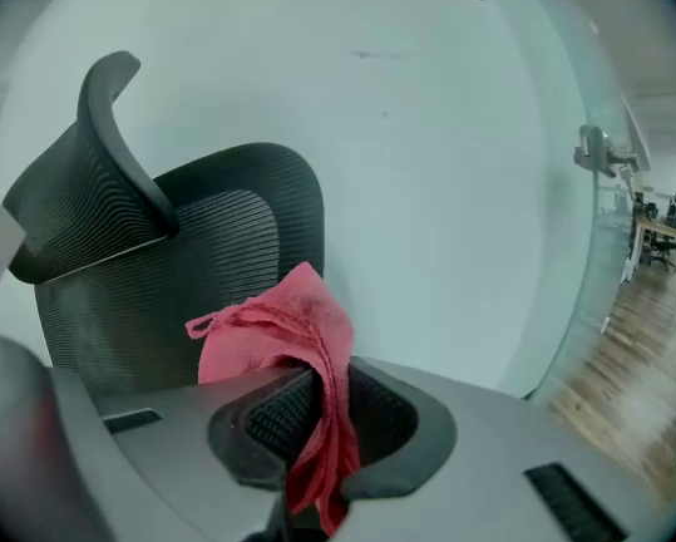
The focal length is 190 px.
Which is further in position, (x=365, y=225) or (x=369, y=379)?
(x=365, y=225)

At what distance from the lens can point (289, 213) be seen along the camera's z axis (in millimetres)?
130

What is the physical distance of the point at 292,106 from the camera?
0.615 ft

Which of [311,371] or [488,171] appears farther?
[488,171]

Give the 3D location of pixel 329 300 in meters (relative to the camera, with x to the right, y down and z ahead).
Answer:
(-0.005, 0.016, 0.105)

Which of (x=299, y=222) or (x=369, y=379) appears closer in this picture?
(x=369, y=379)

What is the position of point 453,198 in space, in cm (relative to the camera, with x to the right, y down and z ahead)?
(16.9, -10.5, 24.1)

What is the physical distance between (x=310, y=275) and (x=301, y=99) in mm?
233

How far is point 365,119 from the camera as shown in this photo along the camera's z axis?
201 mm

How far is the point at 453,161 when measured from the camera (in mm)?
224

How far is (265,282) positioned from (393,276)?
18.2 centimetres

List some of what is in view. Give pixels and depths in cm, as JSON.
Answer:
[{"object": "red cloth", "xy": [284, 335], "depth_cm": 10.4}]

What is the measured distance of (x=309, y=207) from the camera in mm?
129

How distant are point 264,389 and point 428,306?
279 mm

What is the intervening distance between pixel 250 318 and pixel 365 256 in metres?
0.175

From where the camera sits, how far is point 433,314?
288 millimetres

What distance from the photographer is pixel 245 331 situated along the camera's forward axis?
0.108 meters

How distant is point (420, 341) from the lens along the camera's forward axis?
299mm
